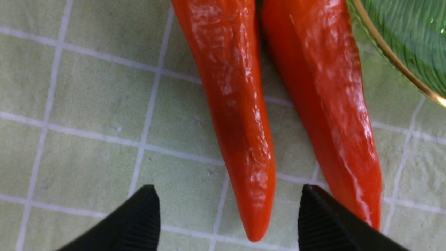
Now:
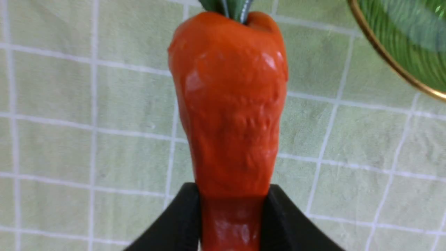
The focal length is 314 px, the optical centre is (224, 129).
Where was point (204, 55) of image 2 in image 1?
moved
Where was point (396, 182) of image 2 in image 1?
[398, 215]
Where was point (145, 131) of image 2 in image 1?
[108, 134]
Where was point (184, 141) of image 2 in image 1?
[156, 149]
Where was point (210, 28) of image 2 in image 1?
moved
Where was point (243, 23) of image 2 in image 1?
moved
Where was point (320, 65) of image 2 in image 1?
hidden
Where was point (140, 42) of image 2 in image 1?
[117, 28]
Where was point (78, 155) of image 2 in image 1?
[19, 158]
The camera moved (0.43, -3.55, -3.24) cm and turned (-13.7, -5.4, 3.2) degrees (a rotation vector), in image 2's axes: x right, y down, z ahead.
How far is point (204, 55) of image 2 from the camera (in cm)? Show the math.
In image 1: it moved, so can't triangulate
Depth ≈ 8.2 cm
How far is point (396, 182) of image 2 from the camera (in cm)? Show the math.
In image 1: (398, 215)
Lens distortion: small
With the camera's turn undone = (398, 215) rotated by (13.7, 5.4, -3.2) degrees = (435, 130)
Shift in y = 130 − 182 = -52 px
Pixels from centre = 130 − 129 = 1 px
Depth = (focal length × move down − pixels from centre × move ahead) / shift = (314 × (-3.55) − 1 × (-3.24)) / (-52) = (-1114.7 − (-3.24)) / (-52) = -1111.46 / (-52) = 21.4 cm
